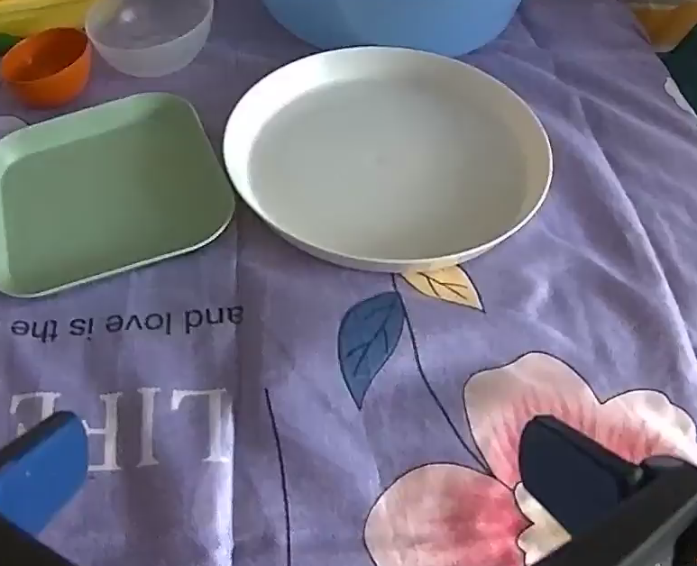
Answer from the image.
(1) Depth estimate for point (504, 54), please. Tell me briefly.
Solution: Approximately 47.0 centimeters.
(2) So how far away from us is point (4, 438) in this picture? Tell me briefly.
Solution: The camera is 27.4 centimeters from point (4, 438).
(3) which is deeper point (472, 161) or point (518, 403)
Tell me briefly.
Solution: Point (472, 161) sits farther back.
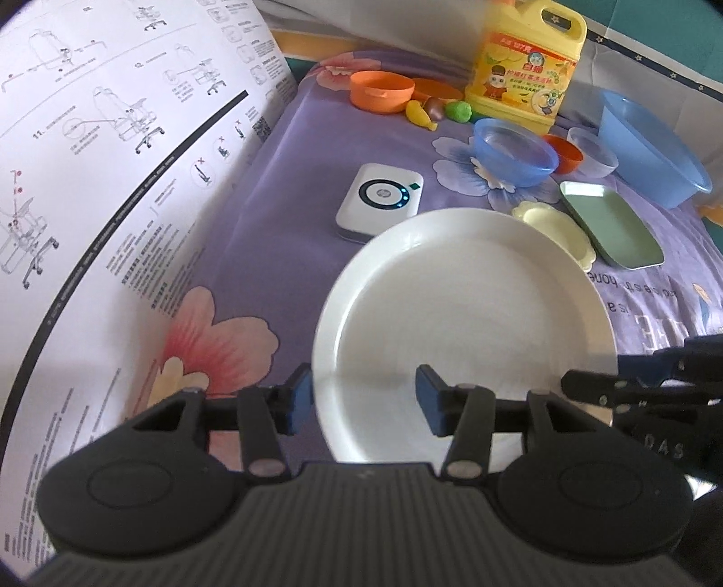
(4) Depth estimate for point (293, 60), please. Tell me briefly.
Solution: Approximately 51.6 centimeters.
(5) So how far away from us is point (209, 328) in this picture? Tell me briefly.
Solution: The camera is 21.6 centimeters from point (209, 328).
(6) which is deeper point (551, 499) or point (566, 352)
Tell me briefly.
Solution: Point (566, 352) sits farther back.
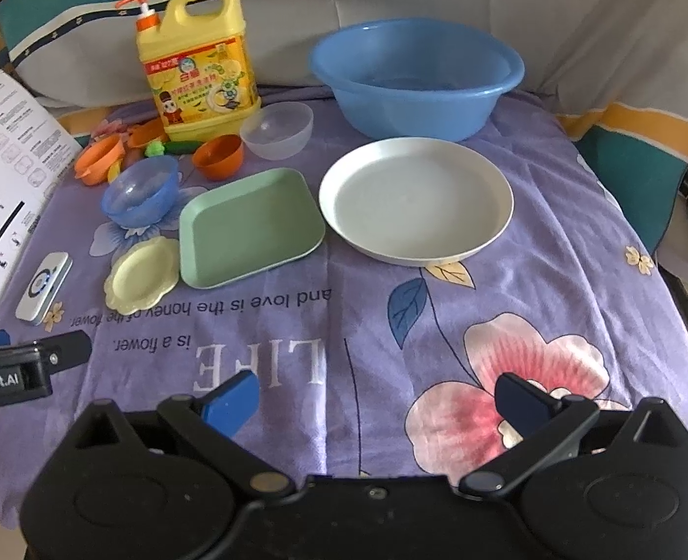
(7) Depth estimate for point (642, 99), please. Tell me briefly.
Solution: Approximately 36.9 centimeters.
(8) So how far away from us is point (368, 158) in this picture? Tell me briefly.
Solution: The camera is 39.6 centimeters from point (368, 158).
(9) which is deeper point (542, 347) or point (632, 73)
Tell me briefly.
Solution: Point (632, 73) sits farther back.
